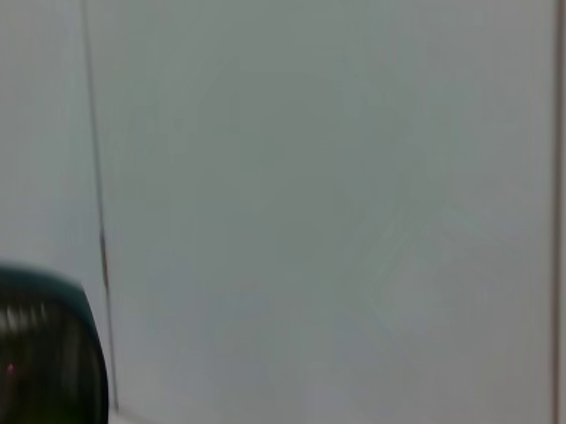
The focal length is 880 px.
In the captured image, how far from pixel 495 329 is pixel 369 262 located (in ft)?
0.244

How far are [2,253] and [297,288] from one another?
1.279ft

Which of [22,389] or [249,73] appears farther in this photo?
[249,73]

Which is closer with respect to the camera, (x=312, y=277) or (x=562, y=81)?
(x=562, y=81)

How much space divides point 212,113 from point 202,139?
2.1 cm

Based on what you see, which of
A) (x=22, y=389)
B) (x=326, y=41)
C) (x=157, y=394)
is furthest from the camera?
(x=157, y=394)

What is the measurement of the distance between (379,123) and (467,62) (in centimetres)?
5.8

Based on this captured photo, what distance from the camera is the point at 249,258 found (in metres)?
0.530

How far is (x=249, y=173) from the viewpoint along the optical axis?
1.691ft

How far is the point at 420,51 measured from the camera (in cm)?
41.8

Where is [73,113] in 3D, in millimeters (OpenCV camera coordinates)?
(-157, -74, 658)

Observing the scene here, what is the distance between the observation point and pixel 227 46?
50.8 cm

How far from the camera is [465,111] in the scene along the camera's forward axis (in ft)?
1.341

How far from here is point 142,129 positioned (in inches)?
23.09

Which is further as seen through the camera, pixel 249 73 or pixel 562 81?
pixel 249 73

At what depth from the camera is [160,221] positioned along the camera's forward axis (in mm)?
589

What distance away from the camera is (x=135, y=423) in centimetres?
64.6

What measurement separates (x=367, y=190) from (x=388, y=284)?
50mm

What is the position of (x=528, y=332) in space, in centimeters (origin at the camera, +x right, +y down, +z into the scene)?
(11.2, 5.5, 41.3)

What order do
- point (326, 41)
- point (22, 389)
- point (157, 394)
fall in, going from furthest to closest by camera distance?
point (157, 394), point (326, 41), point (22, 389)

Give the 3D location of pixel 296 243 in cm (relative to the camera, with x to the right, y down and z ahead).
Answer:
(0.7, 1.8, 50.0)

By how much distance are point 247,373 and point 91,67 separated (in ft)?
0.803

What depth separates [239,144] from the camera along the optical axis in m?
0.516
